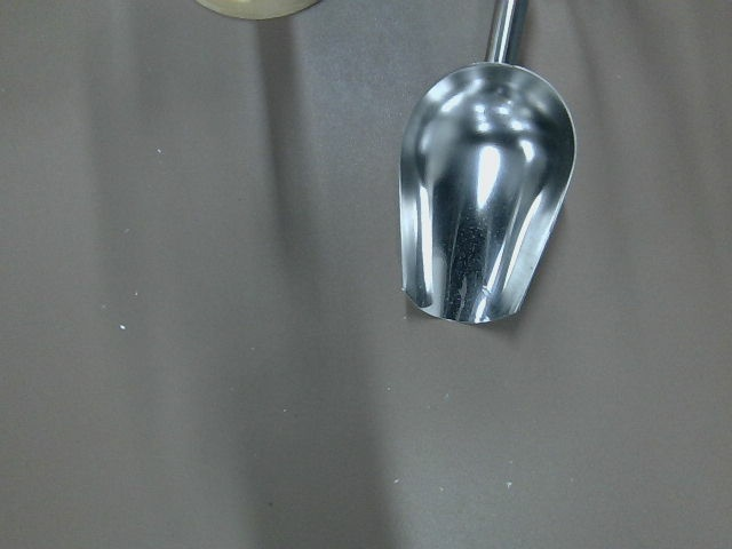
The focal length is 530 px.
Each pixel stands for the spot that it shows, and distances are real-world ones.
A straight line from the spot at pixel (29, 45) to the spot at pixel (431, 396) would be 0.37 meters long.
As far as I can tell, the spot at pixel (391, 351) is 0.33 meters from the camera.
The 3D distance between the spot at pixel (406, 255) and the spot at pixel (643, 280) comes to 0.15 meters.
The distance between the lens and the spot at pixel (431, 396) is 0.33 meters.
